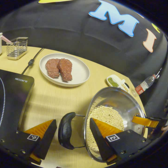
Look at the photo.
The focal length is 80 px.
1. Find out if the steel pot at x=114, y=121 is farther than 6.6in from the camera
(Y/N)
Y.
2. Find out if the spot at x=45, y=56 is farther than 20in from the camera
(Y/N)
N.
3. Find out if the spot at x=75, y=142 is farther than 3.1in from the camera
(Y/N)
Y.
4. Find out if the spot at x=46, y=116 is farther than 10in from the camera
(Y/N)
N.
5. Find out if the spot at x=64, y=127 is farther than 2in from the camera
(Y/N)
Y.
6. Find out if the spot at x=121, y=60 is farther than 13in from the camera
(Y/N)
Y.
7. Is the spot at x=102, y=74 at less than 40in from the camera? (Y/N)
Y.
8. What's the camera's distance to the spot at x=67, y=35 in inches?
Roughly 14.6in.
